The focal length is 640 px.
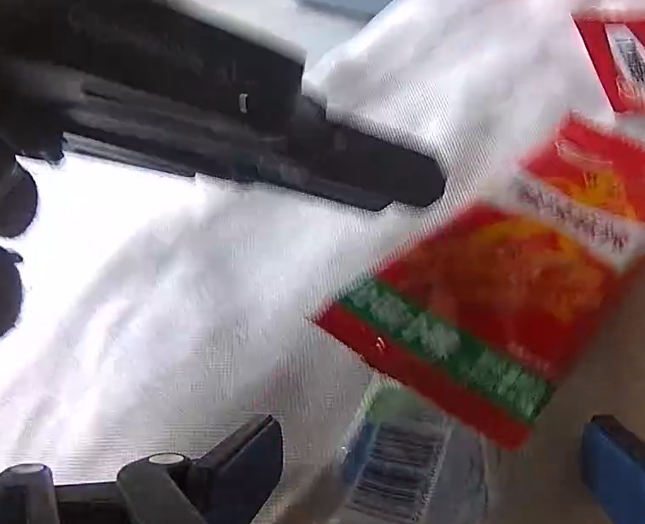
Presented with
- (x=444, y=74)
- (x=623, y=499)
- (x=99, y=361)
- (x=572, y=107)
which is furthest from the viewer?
(x=444, y=74)

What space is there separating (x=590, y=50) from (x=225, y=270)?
0.579 ft

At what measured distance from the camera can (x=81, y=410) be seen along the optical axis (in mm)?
196

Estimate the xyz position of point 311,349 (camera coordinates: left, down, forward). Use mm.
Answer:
(4, 26, 189)

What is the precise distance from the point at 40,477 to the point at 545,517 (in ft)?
0.371

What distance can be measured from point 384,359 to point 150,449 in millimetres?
77

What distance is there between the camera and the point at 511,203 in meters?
0.187

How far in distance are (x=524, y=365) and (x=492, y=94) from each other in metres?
0.141

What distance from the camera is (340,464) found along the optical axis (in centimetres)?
16.1

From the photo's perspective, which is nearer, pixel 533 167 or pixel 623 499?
pixel 623 499

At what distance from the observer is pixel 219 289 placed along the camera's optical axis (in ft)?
0.707

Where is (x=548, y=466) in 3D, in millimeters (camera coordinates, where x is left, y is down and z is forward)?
(-55, 51, 146)

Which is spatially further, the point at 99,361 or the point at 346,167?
the point at 99,361

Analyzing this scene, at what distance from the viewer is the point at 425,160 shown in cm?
15.1

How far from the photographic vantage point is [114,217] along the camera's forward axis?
0.259 m

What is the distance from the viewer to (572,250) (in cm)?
17.1

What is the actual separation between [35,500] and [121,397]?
0.387 ft

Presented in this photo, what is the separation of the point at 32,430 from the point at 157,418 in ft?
0.169

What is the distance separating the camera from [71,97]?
10.8 cm

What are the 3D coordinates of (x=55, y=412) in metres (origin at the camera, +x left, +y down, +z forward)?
(0.092, 0.049, 0.198)

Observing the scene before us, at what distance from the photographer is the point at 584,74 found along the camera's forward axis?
24.7 cm

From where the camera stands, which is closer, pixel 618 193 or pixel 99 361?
pixel 618 193

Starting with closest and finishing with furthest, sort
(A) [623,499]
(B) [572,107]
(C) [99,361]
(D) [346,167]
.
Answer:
(A) [623,499]
(D) [346,167]
(C) [99,361]
(B) [572,107]
